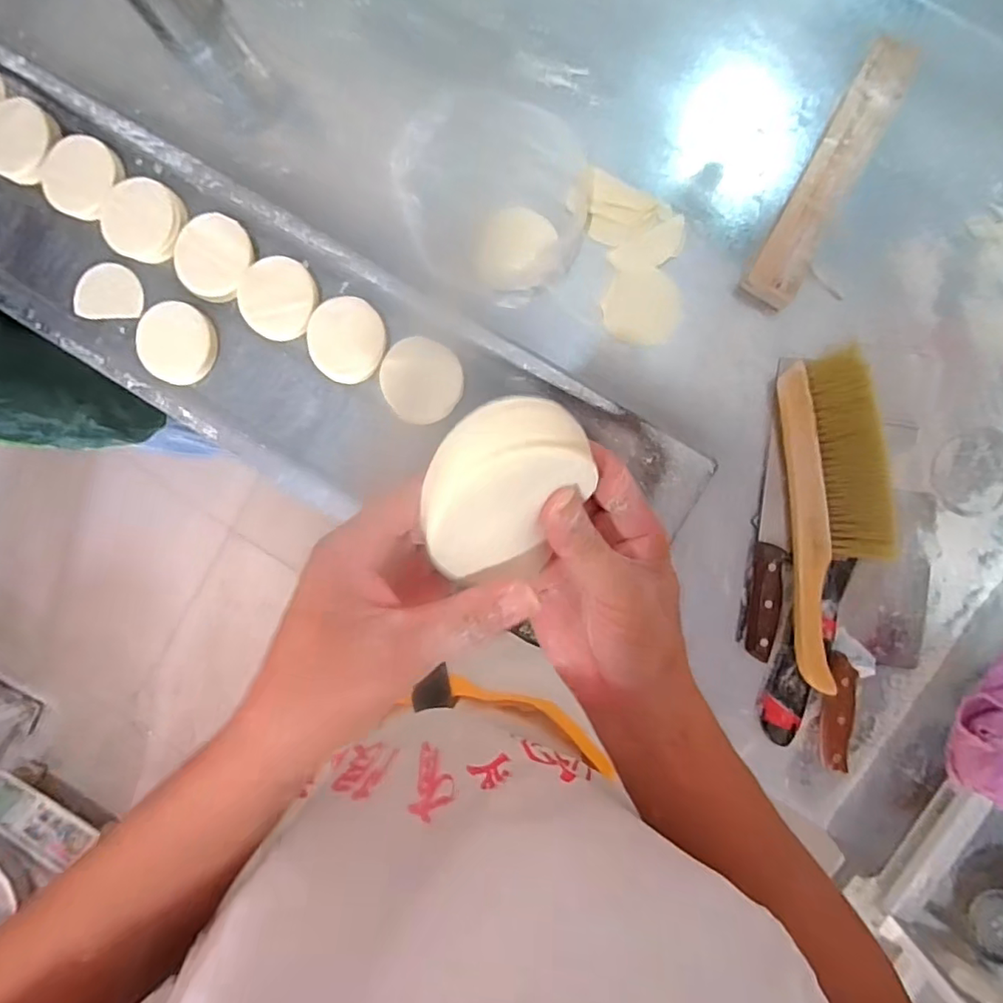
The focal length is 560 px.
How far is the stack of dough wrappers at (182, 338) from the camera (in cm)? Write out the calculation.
Edges: (176, 301), (177, 386)
Physical size ~ 9.6 cm
Size in the image = sqrt((177 - 176)**2 + (386 - 301)**2) = 85 px
Distance = focal length * physical size / size in the image = 560 * 9.6 / 85 = 63.2 cm
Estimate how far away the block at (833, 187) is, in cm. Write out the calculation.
Edges: (906, 42), (759, 305)
Physical size ~ 31.0 cm
Size in the image = sqrt((906 - 759)**2 + (305 - 42)**2) = 301 px
Distance = focal length * physical size / size in the image = 560 * 31.0 / 301 = 57.7 cm
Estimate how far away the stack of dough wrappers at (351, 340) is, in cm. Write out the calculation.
Edges: (346, 296), (346, 385)
Physical size ~ 9.7 cm
Size in the image = 385 - 296 = 89 px
Distance = focal length * physical size / size in the image = 560 * 9.7 / 89 = 61.0 cm
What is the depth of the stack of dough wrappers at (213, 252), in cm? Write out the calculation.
Edges: (213, 213), (213, 302)
Physical size ~ 9.9 cm
Size in the image = 302 - 213 = 89 px
Distance = focal length * physical size / size in the image = 560 * 9.9 / 89 = 62.3 cm
